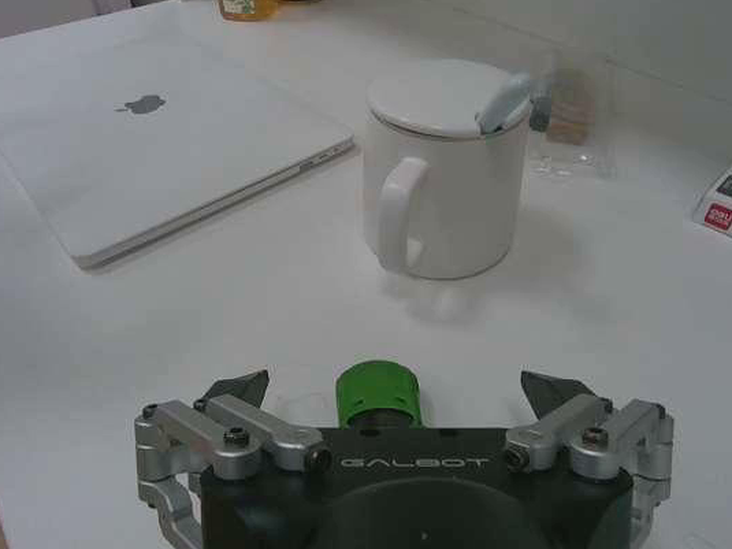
The spot at (501, 223) — depth, in centimetres?
29.4 centimeters
Ranking the spot at (491, 158) and the spot at (656, 49) by distance from the camera, which comes out farther?
The spot at (656, 49)
Tell me the distance between the camera and the spot at (214, 241). [centimetres]
33.3 centimeters
The spot at (482, 384) from the spot at (491, 158), distance, in centimetres?
10.9 centimeters
Camera distance of the spot at (482, 384), in centimetres?
25.8 centimeters
What's the distance between the spot at (454, 6) and the spot at (257, 307), in centimetres?
51.0 centimeters
Any idea how far the spot at (501, 223) is from the spot at (656, 49), in centimetres?
32.1 centimeters
